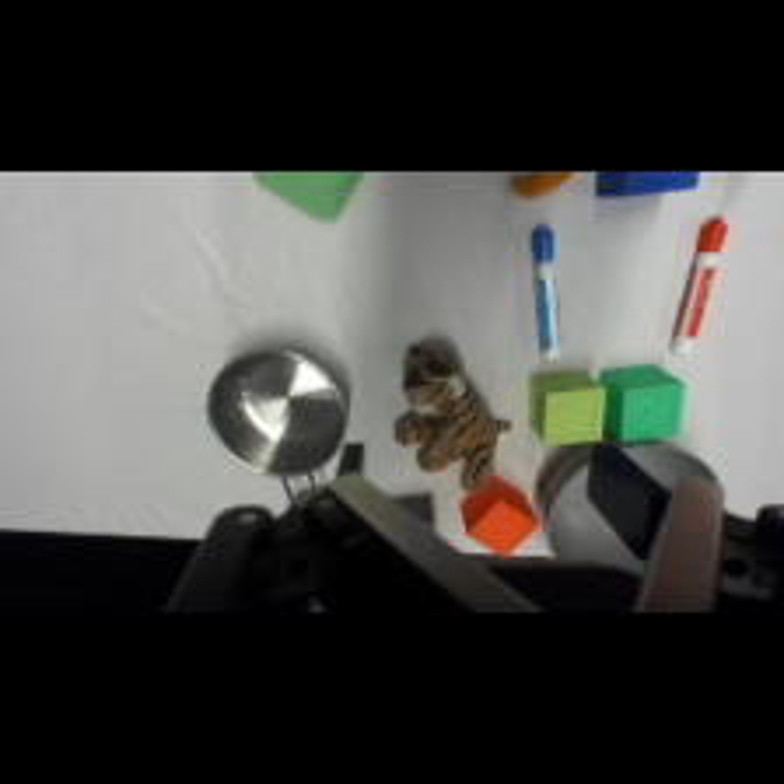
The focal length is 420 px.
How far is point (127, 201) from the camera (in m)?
0.378
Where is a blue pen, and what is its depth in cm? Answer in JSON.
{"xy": [547, 313], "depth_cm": 39.5}
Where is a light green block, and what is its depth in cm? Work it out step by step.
Pixel: (565, 411)
Edge pixels: (567, 372), (567, 442)
Apparent size = 442 − 372 = 70 px
True size ≈ 6.9 cm
Depth = focal length × true size / apparent size = 420 × 6.9 / 70 = 41.4 cm
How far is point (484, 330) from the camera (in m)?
0.421
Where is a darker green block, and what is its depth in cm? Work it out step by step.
Pixel: (642, 404)
Edge pixels: (640, 370), (650, 439)
Apparent size = √((650 − 640)² + (439 − 370)²) = 70 px
True size ≈ 6.7 cm
Depth = focal length × true size / apparent size = 420 × 6.7 / 70 = 40.2 cm
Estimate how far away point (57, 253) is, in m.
0.394
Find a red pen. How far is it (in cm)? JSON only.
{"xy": [712, 239], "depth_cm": 37.4}
